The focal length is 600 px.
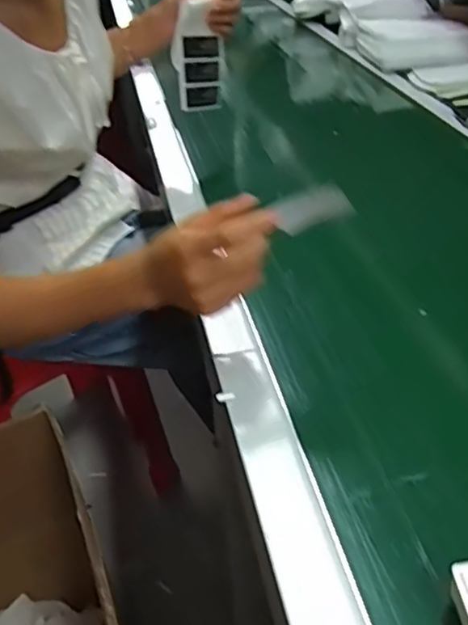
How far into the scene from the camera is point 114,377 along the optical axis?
1.57 m

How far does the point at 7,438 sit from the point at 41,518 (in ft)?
0.67

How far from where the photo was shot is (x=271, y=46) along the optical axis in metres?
2.17

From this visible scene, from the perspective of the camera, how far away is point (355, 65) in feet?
3.96

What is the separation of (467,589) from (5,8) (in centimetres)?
72.8

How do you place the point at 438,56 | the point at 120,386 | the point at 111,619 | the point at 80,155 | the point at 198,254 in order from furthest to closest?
the point at 120,386 → the point at 438,56 → the point at 80,155 → the point at 111,619 → the point at 198,254

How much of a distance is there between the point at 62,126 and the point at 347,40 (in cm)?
76.8

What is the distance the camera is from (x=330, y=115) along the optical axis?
4.394 feet

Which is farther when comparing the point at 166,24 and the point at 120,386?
the point at 120,386

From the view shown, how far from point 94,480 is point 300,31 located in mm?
1242

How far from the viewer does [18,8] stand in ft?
2.27

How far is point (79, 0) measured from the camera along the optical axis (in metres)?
0.76

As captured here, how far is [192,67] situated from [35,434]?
0.52 m

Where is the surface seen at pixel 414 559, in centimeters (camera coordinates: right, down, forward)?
(10.5, 14.3, 35.2)

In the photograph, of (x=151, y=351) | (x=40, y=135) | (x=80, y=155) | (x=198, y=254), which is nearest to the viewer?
(x=198, y=254)

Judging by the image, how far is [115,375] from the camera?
5.167 ft

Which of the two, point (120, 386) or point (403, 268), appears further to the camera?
point (120, 386)

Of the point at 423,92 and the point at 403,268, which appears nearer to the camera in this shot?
the point at 423,92

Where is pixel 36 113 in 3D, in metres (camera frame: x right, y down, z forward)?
(-0.211, -0.214, 0.645)

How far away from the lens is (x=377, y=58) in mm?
1118

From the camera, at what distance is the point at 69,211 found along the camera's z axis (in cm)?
86.9

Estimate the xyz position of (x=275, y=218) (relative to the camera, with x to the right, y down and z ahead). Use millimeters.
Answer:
(30, -69, 434)

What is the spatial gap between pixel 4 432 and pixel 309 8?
1.23 m
